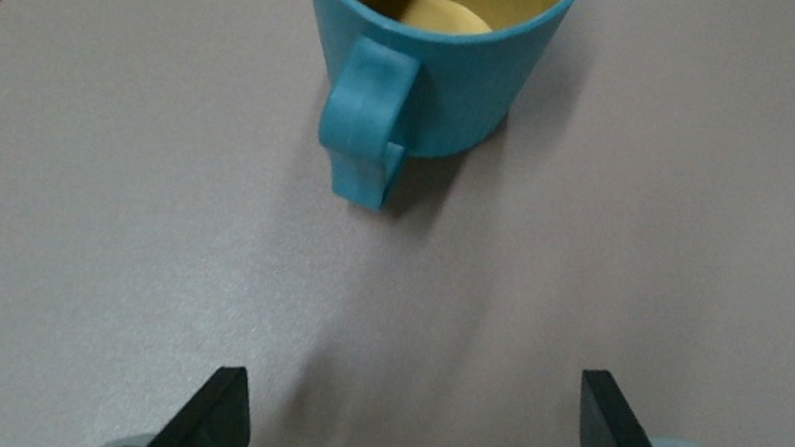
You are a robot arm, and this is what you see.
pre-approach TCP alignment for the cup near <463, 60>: right 1.3 cm, up 9.1 cm
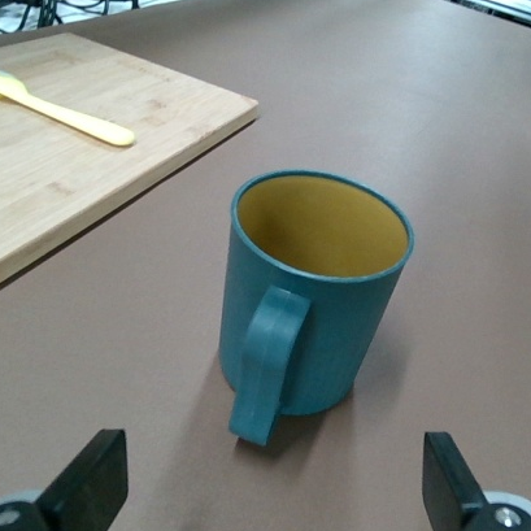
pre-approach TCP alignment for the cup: right 1.1 cm, up 4.1 cm
